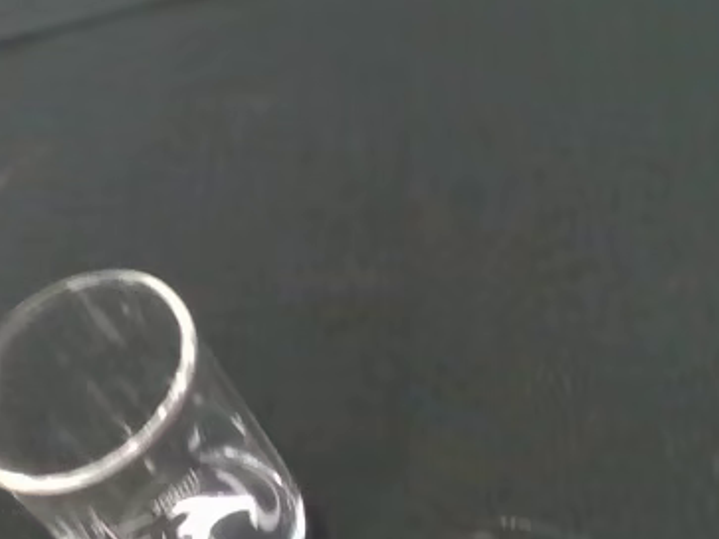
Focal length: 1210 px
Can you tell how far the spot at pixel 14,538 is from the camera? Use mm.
Depth: 397 mm.
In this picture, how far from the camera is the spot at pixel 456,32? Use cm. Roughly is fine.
Roughly 49 cm.
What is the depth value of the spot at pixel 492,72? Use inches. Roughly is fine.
Estimated at 19 in.
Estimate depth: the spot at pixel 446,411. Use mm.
378 mm, roughly.
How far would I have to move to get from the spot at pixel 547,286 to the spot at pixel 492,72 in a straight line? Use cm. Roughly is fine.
Roughly 11 cm.
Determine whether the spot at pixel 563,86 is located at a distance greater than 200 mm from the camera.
yep
